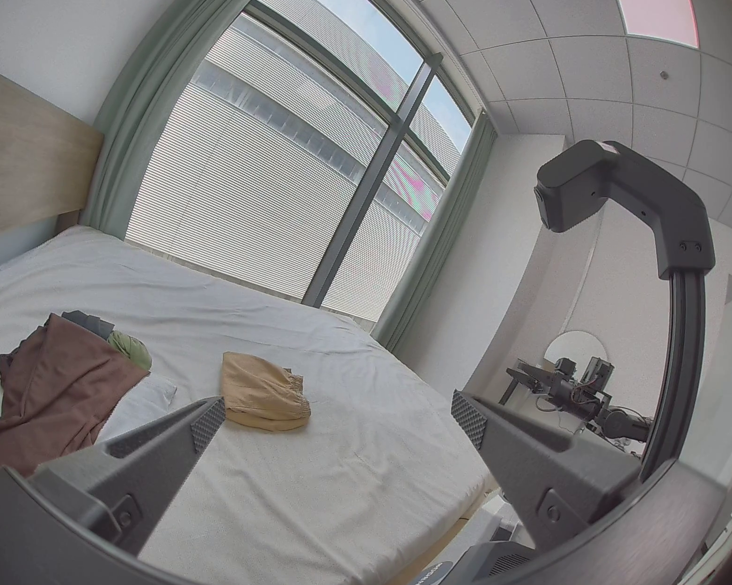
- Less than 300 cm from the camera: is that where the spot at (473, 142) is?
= Yes
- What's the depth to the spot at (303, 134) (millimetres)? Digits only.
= 1401
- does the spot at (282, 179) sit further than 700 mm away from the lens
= Yes
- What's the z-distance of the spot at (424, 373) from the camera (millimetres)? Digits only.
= 2270
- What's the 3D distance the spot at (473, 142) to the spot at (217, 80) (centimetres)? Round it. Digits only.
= 232
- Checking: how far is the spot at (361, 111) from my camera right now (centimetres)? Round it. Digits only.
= 157
